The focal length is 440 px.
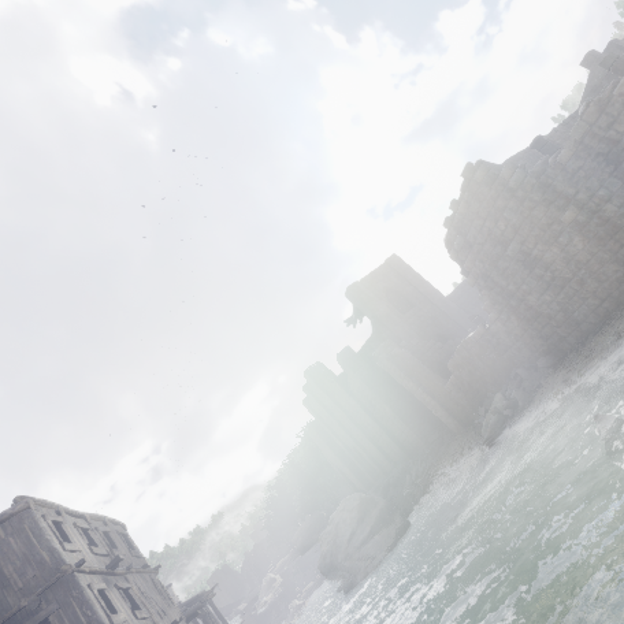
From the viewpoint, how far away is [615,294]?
560 inches

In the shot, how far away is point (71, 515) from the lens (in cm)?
1767

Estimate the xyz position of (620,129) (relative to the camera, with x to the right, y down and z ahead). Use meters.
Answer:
(8.58, -5.08, 11.42)

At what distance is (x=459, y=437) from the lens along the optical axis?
26.8 metres

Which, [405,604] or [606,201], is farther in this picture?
[405,604]

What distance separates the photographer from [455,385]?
24.7 metres

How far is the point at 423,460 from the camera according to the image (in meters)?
30.9

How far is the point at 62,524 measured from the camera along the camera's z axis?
15.9 meters

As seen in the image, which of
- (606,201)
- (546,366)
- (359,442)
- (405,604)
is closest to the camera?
(606,201)

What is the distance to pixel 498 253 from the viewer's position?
55.6ft

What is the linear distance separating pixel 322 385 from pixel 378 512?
51.6 ft

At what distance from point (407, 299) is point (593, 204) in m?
24.2

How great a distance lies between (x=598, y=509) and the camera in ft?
25.9

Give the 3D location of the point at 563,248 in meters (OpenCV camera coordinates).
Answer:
(8.80, -2.25, 14.71)

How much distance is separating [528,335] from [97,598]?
17.8m

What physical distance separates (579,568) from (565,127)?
1158 inches

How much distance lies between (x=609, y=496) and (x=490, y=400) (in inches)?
585

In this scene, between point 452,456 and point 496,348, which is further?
point 452,456

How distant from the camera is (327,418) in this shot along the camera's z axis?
4894 centimetres

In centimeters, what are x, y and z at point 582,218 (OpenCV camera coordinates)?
(880, -306, 1358)

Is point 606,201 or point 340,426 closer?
point 606,201

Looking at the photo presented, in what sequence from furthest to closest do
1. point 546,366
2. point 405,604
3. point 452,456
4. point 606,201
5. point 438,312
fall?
point 438,312, point 452,456, point 546,366, point 405,604, point 606,201

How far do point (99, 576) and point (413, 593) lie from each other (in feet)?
34.1
